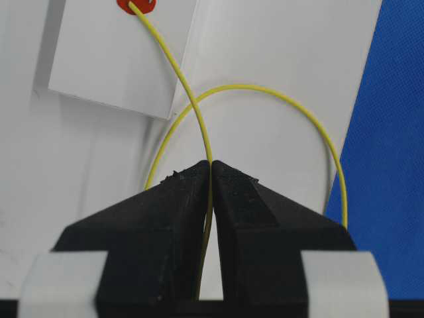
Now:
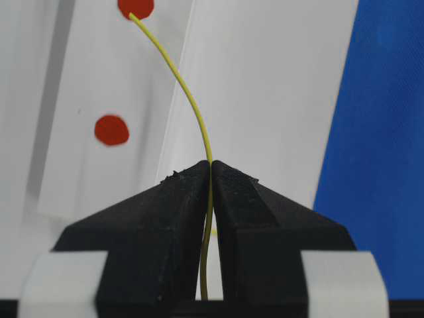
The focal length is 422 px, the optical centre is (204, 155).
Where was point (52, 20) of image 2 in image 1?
out of view
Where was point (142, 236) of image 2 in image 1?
on the gripper
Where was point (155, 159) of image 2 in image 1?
[183, 34]
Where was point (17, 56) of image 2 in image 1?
out of view
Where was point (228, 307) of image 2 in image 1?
on the gripper
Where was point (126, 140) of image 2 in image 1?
[152, 9]
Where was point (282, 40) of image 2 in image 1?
out of view
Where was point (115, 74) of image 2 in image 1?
out of view
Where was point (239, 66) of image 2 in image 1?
out of view
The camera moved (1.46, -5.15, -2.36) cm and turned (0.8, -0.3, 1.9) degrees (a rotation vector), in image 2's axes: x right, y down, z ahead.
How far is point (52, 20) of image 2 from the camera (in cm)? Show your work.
Same point in image 1: out of view, so can't triangulate
Depth ≈ 21.2 cm
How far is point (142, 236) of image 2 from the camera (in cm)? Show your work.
Same point in image 1: it moves with the camera, so can't triangulate
Depth ≈ 7.3 cm
